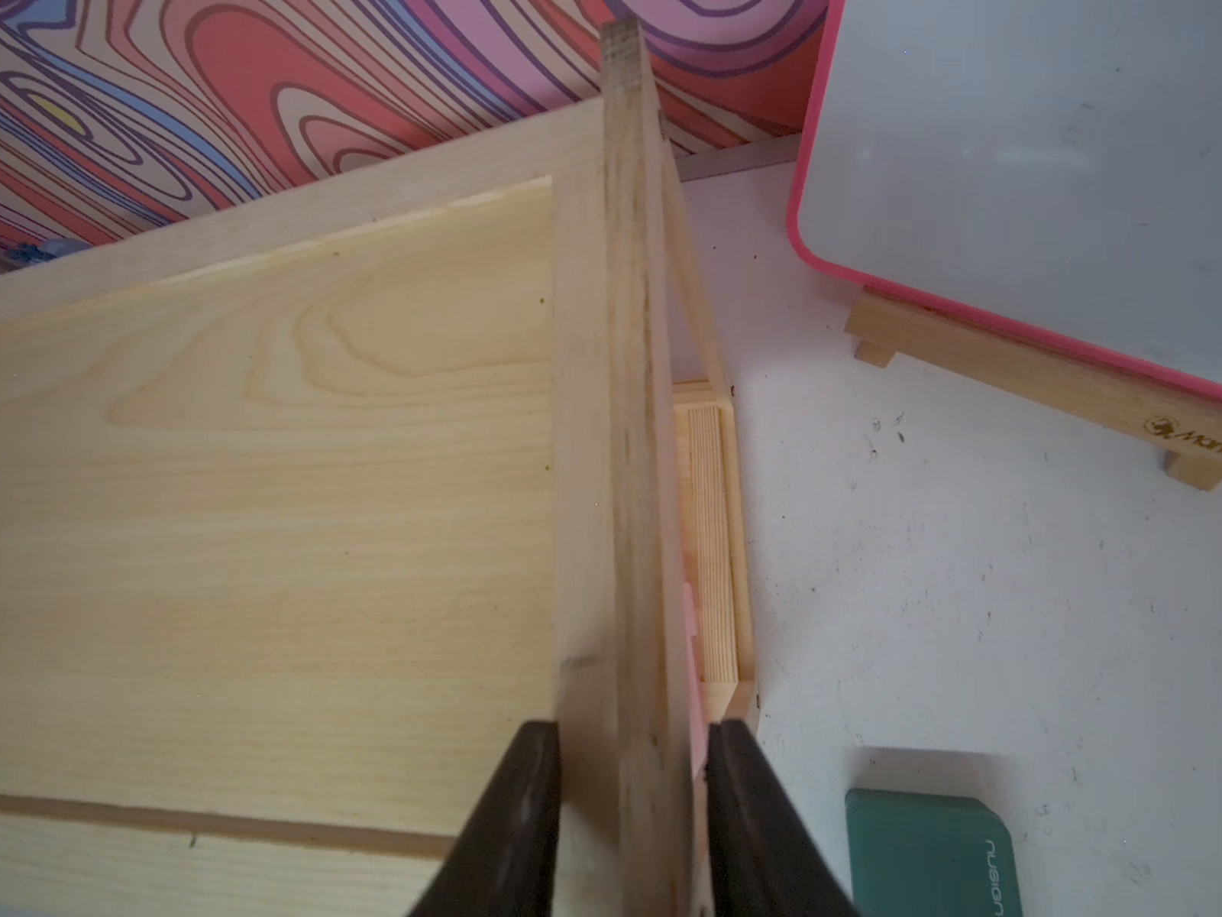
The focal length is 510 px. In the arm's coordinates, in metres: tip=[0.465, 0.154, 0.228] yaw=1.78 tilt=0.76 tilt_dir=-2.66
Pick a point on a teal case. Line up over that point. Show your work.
Teal case: pixel (929, 845)
Going straight down, the gripper lands at: (646, 750)
Gap right in the image ≈ 0.085 m
Gap up in the image ≈ -0.074 m
Image right, in the arm's axes = (cos(yaw), sin(yaw)) = (cos(1.78), sin(1.78)) = (-0.208, 0.978)
Image up, in the arm's axes = (-sin(yaw), cos(yaw)) = (-0.978, -0.208)
Move = gap right * image right + gap up * image up = 0.085 * (-0.208, 0.978) + (-0.074) * (-0.978, -0.208) = (0.055, 0.099) m
Goal = tip + move = (0.465, 0.154) + (0.055, 0.099) = (0.520, 0.253) m
Distance to move = sqrt(0.055^2 + 0.099^2) = 0.113 m
Lined up to begin with (within 0.02 m)? 0.113 >= 0.02, so no
